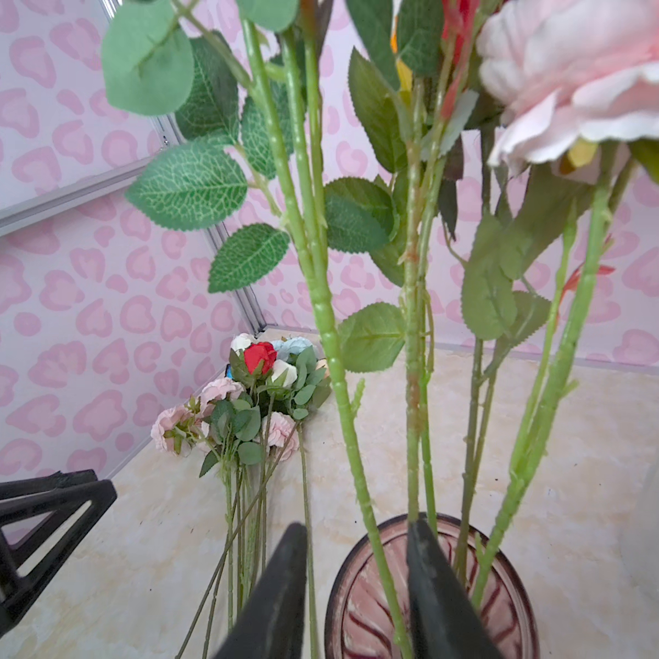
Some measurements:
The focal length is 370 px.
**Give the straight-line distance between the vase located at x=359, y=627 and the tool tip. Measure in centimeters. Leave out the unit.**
13.2

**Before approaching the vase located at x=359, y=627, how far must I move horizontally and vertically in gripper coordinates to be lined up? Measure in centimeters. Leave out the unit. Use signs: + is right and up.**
0.4, -12.5

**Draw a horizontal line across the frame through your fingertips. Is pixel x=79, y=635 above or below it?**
below

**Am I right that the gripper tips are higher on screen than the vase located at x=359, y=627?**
yes

